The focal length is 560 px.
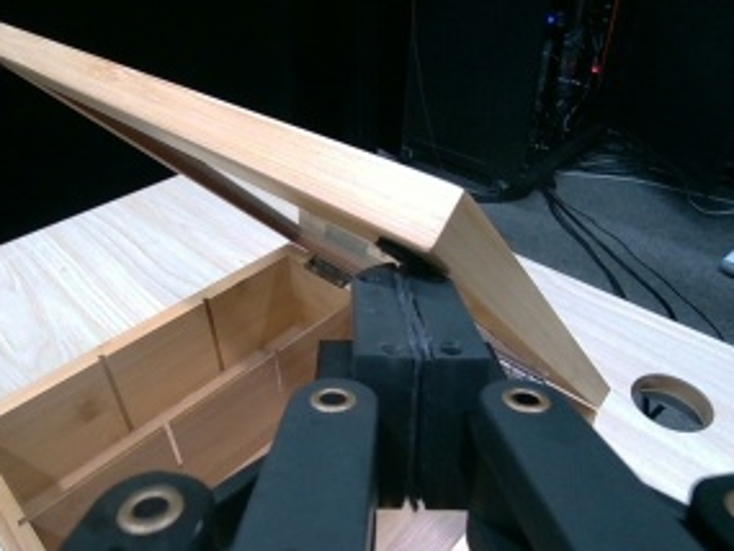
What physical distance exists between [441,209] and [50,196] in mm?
1134

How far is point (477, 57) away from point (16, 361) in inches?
63.93

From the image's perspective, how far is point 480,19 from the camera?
1.663m

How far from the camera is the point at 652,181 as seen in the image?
1.962 meters

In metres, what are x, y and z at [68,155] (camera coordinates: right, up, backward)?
(-0.562, 0.226, -1.031)

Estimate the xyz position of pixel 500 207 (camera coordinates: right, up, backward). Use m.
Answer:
(0.435, 0.223, -1.837)

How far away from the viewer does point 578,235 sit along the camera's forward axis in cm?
169.1

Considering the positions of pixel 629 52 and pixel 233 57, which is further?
pixel 629 52

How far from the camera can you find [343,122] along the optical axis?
1.670 meters

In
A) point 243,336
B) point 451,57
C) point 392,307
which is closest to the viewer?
point 392,307

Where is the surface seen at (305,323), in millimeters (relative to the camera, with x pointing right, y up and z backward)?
(-46, -35, -412)

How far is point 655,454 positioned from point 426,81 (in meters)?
1.690

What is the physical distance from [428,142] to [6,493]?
1.851 meters

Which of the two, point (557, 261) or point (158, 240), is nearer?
point (158, 240)

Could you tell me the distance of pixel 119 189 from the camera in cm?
114.0

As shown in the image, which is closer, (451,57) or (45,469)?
(45,469)

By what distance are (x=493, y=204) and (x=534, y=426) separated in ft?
6.046

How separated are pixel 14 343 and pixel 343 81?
1.340 meters

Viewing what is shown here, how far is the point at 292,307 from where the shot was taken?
407 millimetres

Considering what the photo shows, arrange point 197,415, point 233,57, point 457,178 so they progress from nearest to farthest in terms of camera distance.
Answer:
1. point 197,415
2. point 233,57
3. point 457,178

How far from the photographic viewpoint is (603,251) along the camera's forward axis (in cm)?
162.3

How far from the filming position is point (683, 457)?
34.0 centimetres

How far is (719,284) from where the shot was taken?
149.0 centimetres
